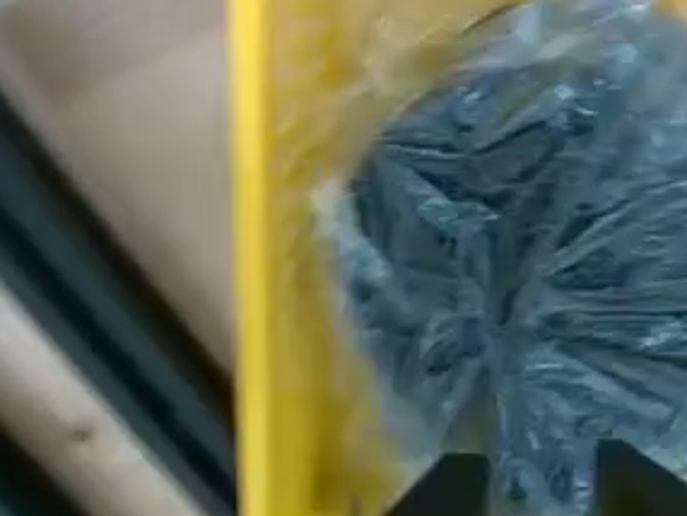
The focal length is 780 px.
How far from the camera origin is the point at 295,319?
0.163 meters

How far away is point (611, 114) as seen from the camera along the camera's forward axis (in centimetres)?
14.5

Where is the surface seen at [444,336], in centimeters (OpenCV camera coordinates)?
(2.1, 1.6, 15.7)

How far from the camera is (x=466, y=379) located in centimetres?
15.8

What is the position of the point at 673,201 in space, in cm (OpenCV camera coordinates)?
(6.4, -1.1, 14.6)

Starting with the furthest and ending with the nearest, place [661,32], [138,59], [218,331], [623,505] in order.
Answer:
[218,331] > [138,59] > [661,32] > [623,505]

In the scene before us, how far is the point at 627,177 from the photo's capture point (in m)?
0.146

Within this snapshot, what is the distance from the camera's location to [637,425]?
15.5 centimetres

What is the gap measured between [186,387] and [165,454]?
0.073ft

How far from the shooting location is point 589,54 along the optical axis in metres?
0.144

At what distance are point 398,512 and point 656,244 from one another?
93mm

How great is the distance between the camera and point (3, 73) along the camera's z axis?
19.2 centimetres

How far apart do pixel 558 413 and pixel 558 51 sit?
0.236ft

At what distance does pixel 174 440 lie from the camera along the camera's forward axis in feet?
0.705

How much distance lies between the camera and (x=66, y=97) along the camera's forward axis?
193mm

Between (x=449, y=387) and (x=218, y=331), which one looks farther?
(x=218, y=331)

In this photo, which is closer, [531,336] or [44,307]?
[531,336]

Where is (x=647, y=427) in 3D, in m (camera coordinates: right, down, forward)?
(0.064, 0.036, 0.155)

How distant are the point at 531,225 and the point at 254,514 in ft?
0.276

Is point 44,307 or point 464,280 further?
point 44,307

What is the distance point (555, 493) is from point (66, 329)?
0.125 metres

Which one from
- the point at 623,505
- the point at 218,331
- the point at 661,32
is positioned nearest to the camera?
the point at 623,505

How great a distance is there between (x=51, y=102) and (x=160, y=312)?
0.055 m
